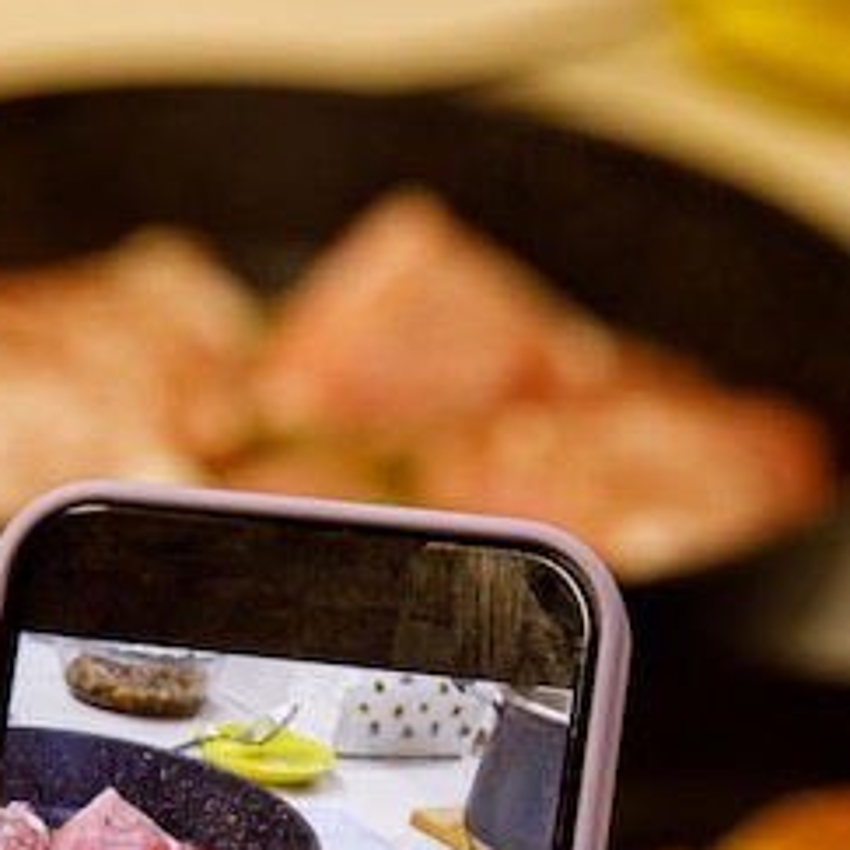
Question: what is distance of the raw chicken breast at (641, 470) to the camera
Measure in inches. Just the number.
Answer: 32.8

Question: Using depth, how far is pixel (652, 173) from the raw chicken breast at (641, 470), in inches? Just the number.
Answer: 4.1

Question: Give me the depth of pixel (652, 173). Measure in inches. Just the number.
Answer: 35.5

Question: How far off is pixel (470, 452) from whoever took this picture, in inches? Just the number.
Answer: 33.8

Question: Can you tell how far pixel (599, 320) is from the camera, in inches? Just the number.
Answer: 37.2

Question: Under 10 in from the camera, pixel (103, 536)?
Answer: no

